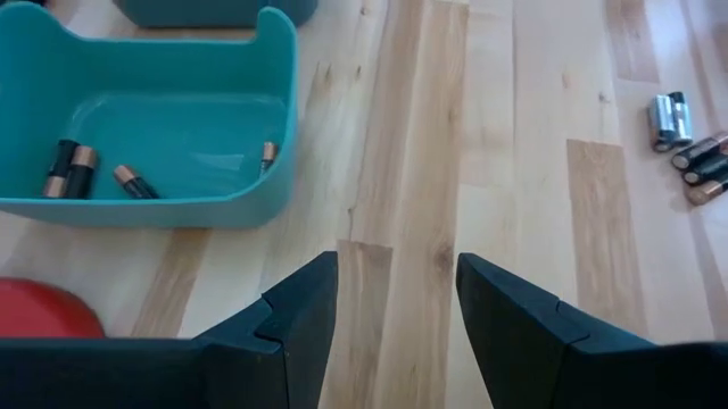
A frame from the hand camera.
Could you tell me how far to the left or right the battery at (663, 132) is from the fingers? Right: 227 millimetres.
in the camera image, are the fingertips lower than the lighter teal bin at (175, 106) Yes.
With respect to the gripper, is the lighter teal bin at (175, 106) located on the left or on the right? Left.
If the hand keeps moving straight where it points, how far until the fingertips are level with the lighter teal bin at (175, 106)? 214 millimetres.
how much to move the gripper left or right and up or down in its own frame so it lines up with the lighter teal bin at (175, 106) Left: 169 millimetres, up: 31 millimetres.
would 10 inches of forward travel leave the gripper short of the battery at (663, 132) No.
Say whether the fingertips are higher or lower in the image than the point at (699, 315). Higher.
